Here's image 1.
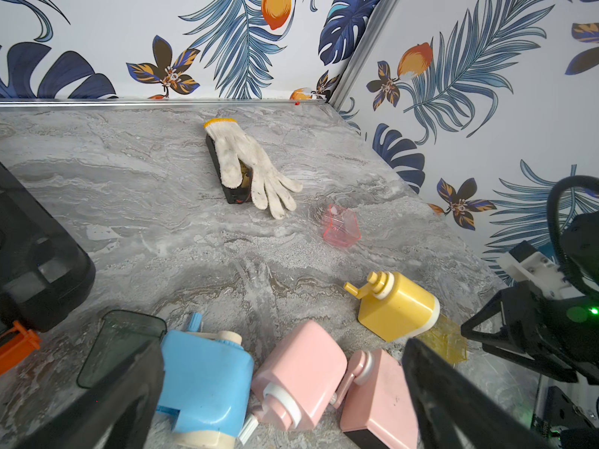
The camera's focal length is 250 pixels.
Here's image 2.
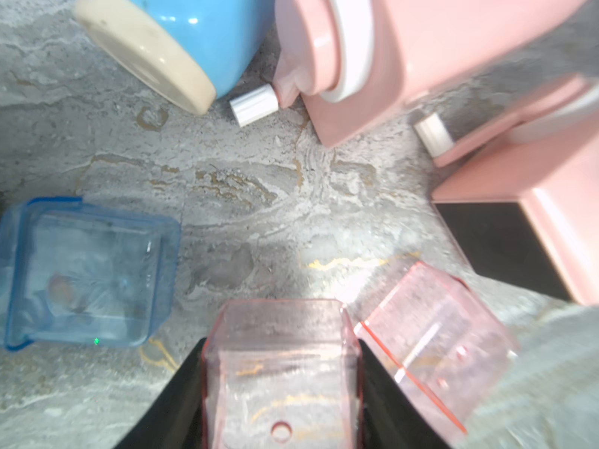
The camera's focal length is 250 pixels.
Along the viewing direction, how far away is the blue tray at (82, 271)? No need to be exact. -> around 4 inches
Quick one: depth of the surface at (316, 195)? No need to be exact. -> around 5 inches
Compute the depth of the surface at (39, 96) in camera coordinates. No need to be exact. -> around 4 inches
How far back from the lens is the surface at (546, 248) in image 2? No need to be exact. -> around 4 inches
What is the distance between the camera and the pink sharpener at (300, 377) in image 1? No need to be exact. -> around 8 inches
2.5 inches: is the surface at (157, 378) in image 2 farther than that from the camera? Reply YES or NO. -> YES
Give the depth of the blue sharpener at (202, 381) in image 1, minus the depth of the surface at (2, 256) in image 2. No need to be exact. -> 4 inches
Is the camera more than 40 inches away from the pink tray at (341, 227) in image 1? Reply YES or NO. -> NO
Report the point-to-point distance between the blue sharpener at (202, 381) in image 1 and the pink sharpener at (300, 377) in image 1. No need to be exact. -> around 3 inches
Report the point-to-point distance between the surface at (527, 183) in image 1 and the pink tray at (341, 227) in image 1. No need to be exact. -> around 16 inches
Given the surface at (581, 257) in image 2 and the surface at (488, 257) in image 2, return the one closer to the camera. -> the surface at (581, 257) in image 2
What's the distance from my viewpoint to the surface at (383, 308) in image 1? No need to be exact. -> around 13 inches
